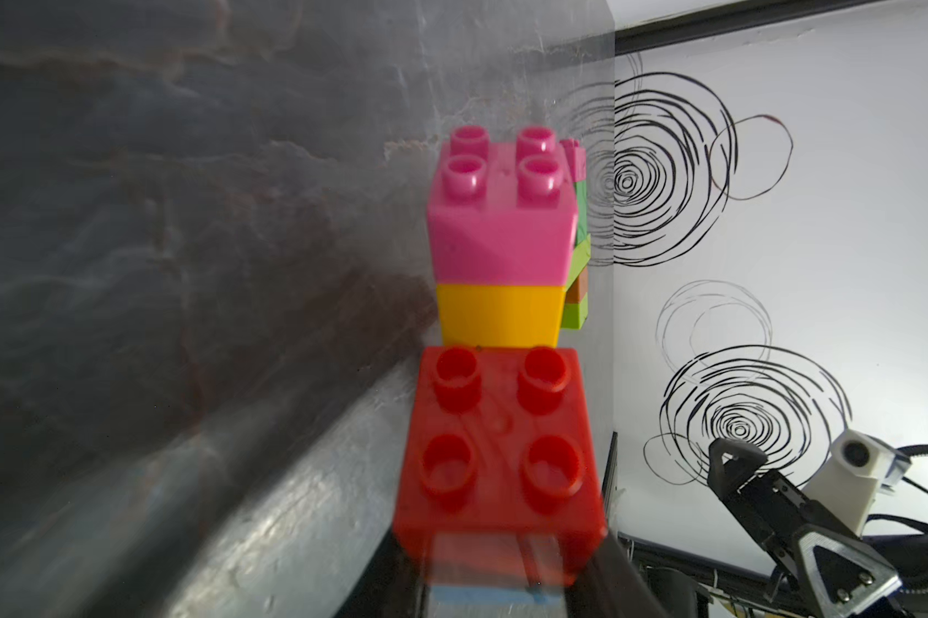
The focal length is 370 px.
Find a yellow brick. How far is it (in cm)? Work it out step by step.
Pixel: (506, 307)
Edge pixels: (439, 315), (561, 317)
Apparent span = sqrt((561 - 439)^2 + (317 - 315)^2) = 122 px
Physical span: about 3.0 cm
Distance from the camera = focal length * physical span / apparent span = 370 * 3.0 / 122 = 9.1 cm
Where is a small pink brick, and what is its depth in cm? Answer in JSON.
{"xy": [536, 140], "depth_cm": 8.7}
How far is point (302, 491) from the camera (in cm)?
9.0
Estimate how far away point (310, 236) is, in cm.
8.9
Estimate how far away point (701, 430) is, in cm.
76.5
